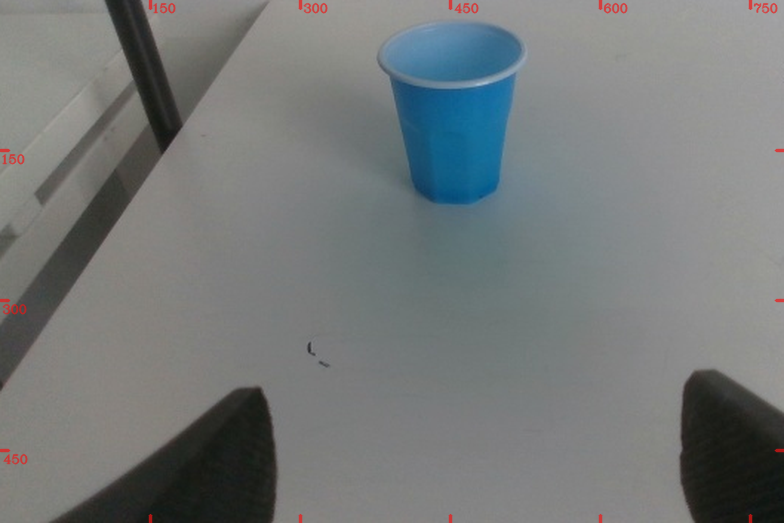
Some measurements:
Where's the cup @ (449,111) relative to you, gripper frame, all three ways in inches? Travel 0.3 inches left, 0.8 inches up and 9.0 inches forward.
